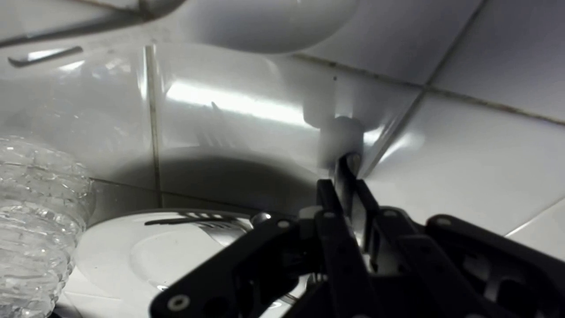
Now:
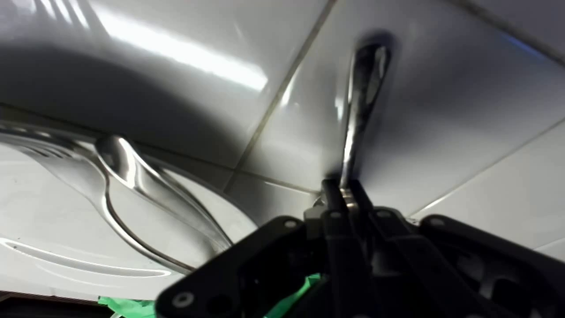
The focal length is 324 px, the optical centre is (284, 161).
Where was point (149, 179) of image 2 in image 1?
hidden
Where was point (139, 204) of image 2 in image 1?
hidden
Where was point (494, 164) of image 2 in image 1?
[554, 205]
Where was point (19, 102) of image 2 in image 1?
[185, 190]
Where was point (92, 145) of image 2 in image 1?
[247, 220]
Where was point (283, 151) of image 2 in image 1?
hidden
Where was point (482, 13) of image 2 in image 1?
[519, 111]
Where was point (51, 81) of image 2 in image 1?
[210, 176]
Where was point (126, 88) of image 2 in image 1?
[259, 177]
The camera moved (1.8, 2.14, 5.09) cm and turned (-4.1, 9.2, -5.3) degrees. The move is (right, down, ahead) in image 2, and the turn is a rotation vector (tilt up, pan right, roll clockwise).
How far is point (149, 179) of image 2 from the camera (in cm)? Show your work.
Match in image 1: hidden, so can't triangulate
Depth by eye ~ 11.7 cm
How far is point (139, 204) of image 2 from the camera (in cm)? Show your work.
Match in image 1: hidden, so can't triangulate
Depth by eye ~ 13.8 cm
